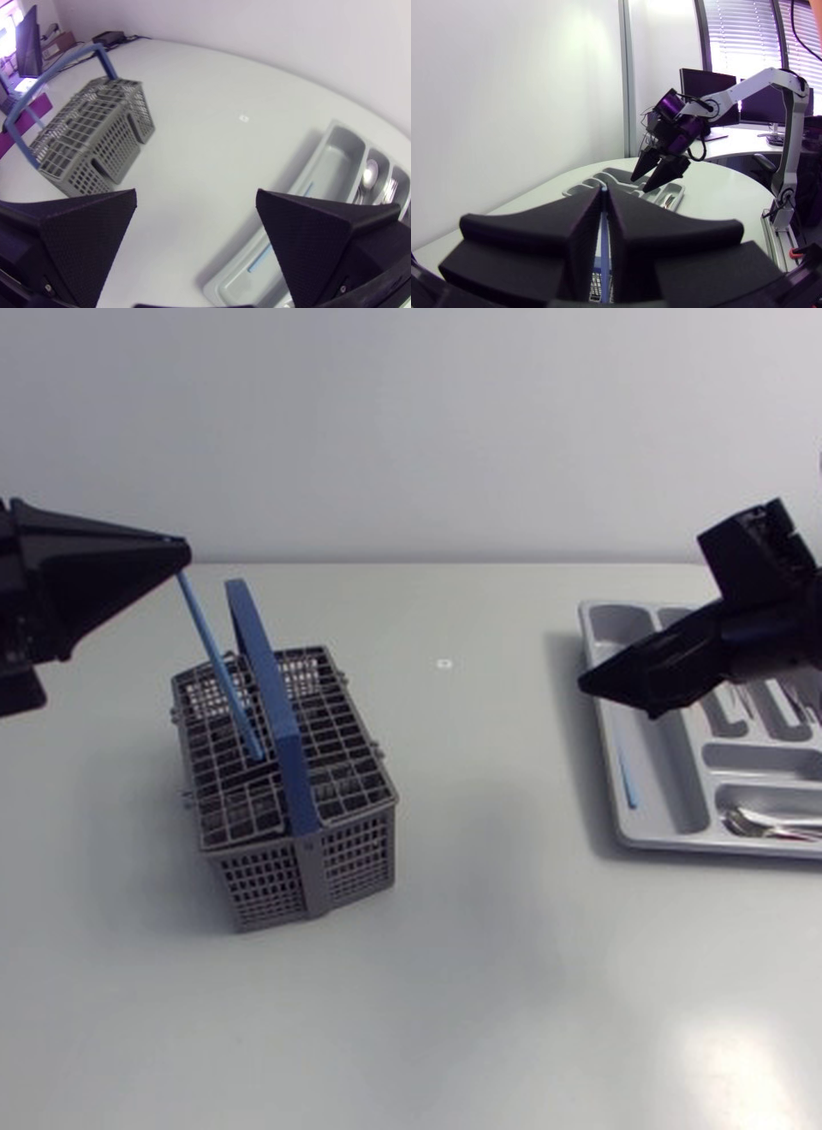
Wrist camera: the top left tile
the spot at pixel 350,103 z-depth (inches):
16
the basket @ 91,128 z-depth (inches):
10
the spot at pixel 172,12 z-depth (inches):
25
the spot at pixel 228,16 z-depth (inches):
20
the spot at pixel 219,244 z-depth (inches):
10
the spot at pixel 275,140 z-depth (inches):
14
